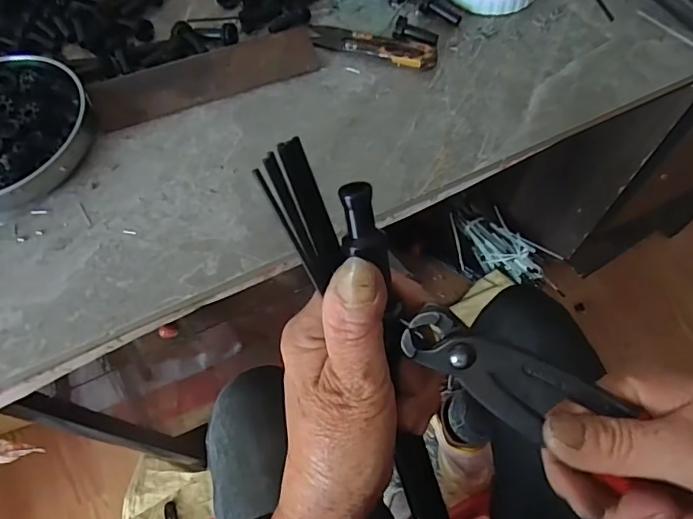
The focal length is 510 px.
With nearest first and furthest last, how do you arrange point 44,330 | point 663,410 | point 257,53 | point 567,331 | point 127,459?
point 663,410 < point 44,330 < point 257,53 < point 567,331 < point 127,459

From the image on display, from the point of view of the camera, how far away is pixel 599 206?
2.964ft

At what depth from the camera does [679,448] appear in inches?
7.41

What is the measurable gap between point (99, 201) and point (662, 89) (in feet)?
1.490

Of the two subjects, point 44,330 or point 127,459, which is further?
point 127,459

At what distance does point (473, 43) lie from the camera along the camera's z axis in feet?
1.445

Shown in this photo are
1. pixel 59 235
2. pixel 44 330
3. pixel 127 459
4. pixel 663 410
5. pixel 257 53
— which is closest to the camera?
pixel 663 410

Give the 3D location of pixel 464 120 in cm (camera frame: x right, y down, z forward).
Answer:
(9.4, -11.0, 40.1)

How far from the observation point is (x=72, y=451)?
1.076m

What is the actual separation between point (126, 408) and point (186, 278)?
0.885 m

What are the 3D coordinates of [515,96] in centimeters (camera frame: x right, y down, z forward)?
(13.7, -13.2, 41.1)

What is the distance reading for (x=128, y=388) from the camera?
1.111 meters

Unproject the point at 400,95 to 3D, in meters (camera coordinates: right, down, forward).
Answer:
(0.045, -0.134, 0.415)

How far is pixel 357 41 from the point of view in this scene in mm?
442

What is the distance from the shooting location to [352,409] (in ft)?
0.684

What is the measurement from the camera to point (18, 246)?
0.370 metres

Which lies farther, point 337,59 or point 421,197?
point 337,59

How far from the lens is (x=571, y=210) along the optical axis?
3.198 ft

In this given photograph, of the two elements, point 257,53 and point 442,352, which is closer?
point 442,352

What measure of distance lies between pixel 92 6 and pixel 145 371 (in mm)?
828

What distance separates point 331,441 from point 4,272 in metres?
0.288

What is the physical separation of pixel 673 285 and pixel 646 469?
1.173 metres

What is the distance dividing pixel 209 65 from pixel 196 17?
0.093 meters
